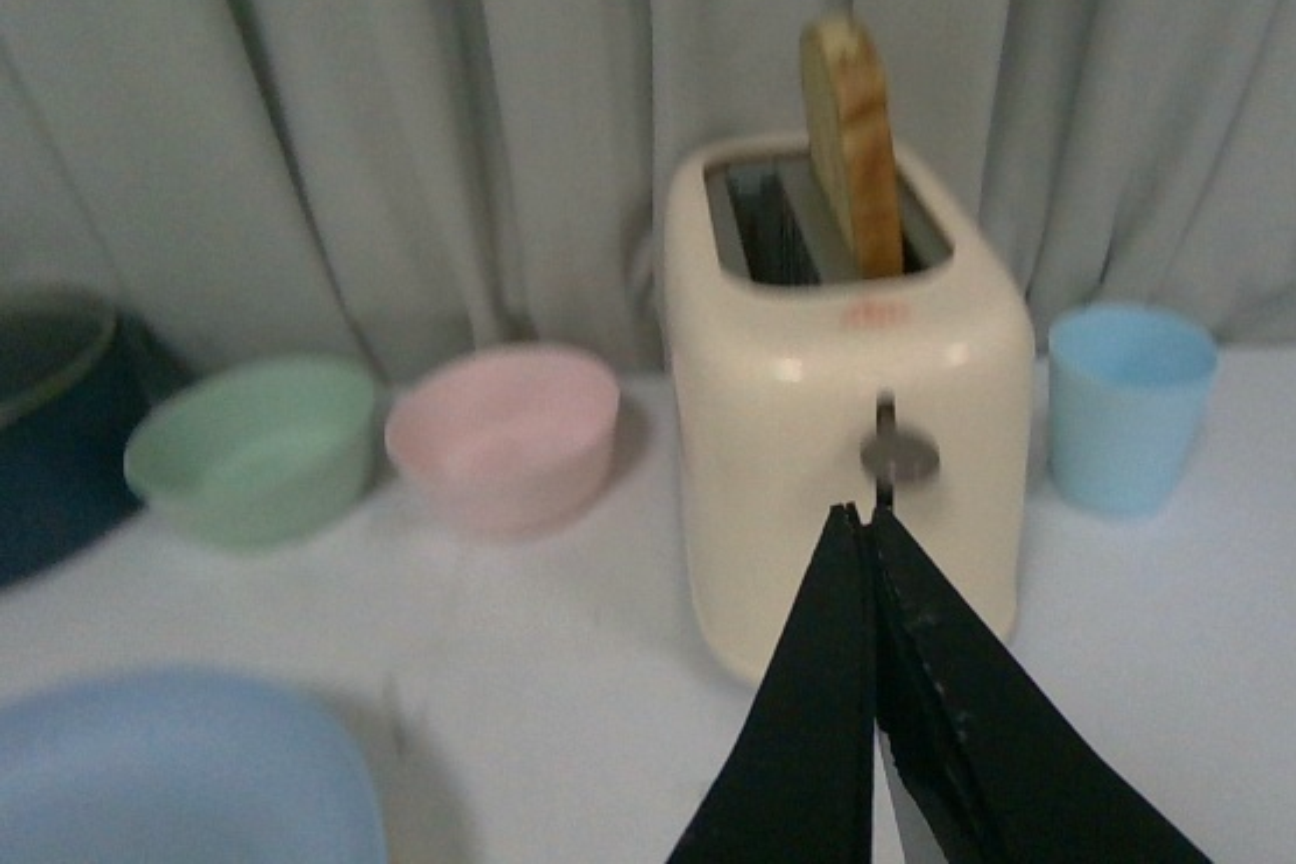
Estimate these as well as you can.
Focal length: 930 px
Operator: Would you be wrong to say the blue plate at (157, 765) is in neither the centre nor the left of the picture?
[1] no [2] yes
Robot: [2] yes
Operator: Should a person facing the camera turn left to look at the blue plate at (157, 765)?
[1] yes [2] no
Robot: [2] no
